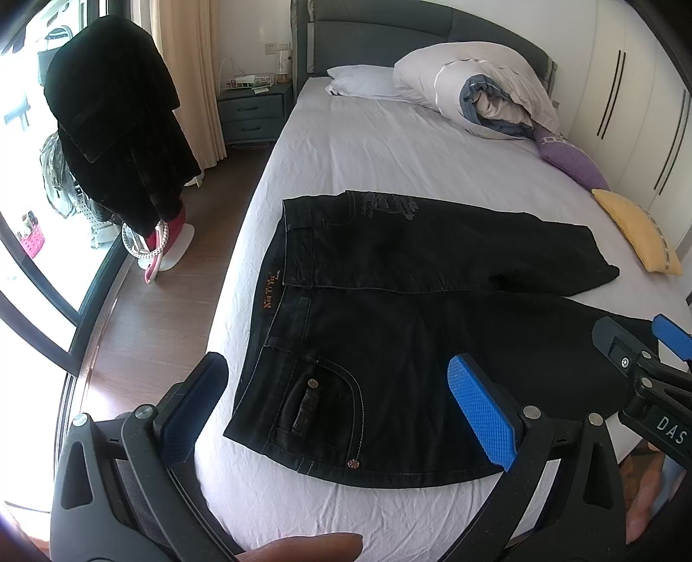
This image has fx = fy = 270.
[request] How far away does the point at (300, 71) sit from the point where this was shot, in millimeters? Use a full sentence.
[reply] The point at (300, 71) is at a depth of 1441 millimeters.
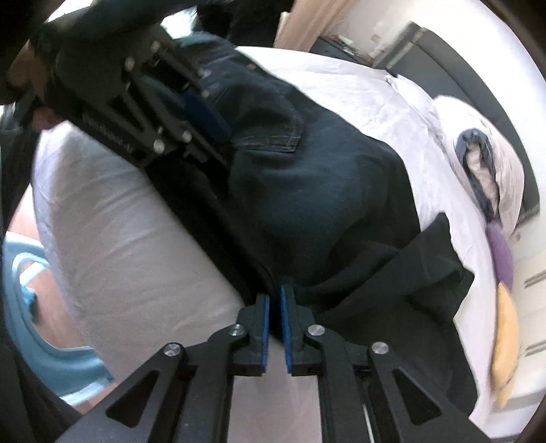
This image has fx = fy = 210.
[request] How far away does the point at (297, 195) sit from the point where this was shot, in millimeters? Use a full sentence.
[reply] The point at (297, 195) is at a depth of 149 millimeters.
